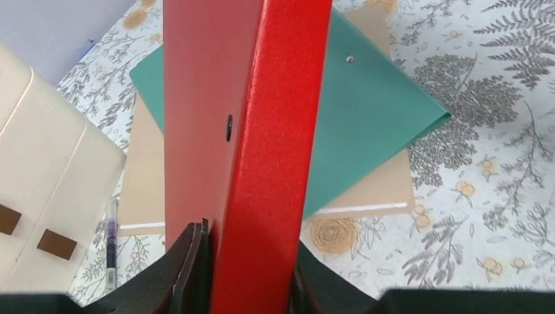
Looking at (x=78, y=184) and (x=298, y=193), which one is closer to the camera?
(x=298, y=193)

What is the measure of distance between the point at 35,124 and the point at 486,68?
43.3cm

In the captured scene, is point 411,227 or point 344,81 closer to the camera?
point 411,227

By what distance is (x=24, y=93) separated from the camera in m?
0.347

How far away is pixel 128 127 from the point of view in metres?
0.507

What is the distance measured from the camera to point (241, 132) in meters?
0.095

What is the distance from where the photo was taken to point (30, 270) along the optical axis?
36.6 cm

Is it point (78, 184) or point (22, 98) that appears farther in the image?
point (78, 184)

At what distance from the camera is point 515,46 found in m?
0.423

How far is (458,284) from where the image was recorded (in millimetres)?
328

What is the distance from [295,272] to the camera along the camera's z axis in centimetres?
9.8

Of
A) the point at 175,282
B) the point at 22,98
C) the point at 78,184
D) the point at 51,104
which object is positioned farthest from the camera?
the point at 78,184

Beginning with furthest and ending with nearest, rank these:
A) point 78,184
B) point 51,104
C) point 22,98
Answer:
1. point 78,184
2. point 51,104
3. point 22,98

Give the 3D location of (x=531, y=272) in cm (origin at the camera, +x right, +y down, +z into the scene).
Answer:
(19.4, 8.9, 32.0)

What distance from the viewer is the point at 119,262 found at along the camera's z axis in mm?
413

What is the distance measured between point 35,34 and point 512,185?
597 mm

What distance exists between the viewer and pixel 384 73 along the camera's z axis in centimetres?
41.3

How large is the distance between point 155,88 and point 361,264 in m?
0.323

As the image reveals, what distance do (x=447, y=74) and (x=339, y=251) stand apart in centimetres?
21.2

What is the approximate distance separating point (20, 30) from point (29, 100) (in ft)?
0.815

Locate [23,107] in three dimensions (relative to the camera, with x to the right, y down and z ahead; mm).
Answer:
(-224, -44, 346)

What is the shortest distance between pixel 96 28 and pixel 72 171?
0.305 metres

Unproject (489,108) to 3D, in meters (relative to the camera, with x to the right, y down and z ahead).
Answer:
(0.198, -0.044, 0.397)
